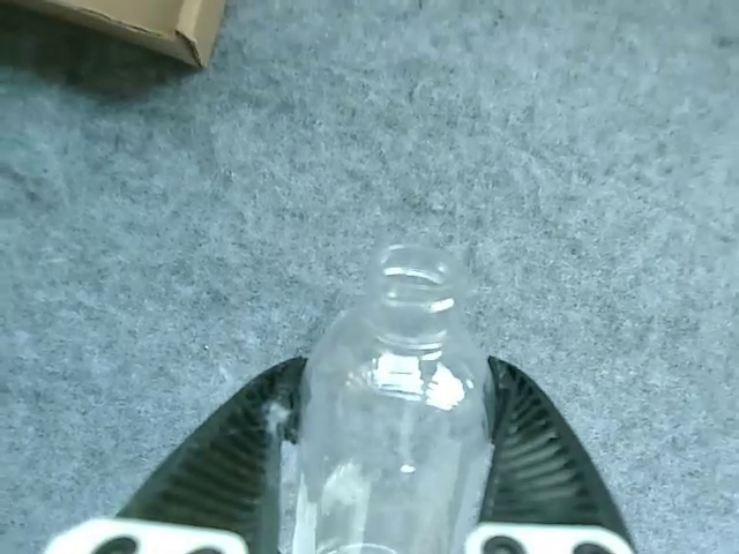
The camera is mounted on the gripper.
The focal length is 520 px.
estimated depth of the box at (x=139, y=24): 0.18 m
estimated depth of point (x=701, y=501): 0.28 m
estimated depth of point (x=702, y=254): 0.26 m
estimated depth of point (x=49, y=293): 0.22 m
estimated depth of point (x=711, y=376): 0.27 m
